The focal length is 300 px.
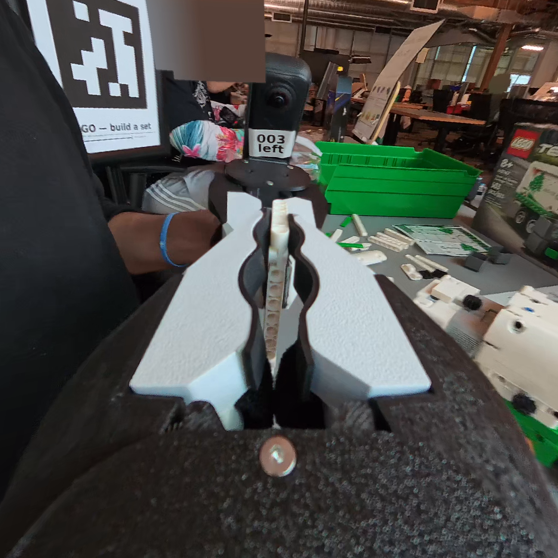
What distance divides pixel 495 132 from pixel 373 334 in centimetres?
502.2

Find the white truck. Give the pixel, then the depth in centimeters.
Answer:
(530, 347), 19.5 centimeters

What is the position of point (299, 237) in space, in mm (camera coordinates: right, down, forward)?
(8, -17, 115)

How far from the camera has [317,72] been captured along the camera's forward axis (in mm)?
4205

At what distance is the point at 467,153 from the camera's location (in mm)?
4526

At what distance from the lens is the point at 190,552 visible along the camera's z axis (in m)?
0.04

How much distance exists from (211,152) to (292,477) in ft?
3.40

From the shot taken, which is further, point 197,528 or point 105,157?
point 105,157

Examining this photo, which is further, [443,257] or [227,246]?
[443,257]

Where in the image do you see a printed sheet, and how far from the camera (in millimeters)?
(436, 239), 514 millimeters

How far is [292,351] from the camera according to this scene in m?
0.23

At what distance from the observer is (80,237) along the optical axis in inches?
9.26

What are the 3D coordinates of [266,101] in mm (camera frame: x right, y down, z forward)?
(-9, -135, 214)

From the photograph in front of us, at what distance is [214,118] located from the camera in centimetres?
101.5

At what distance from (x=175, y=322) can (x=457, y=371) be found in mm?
68

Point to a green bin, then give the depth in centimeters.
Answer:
[398, 188], 54.8 centimeters

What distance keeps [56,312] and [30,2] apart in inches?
16.06

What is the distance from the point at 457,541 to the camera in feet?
0.15

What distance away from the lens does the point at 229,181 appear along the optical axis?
0.23 m
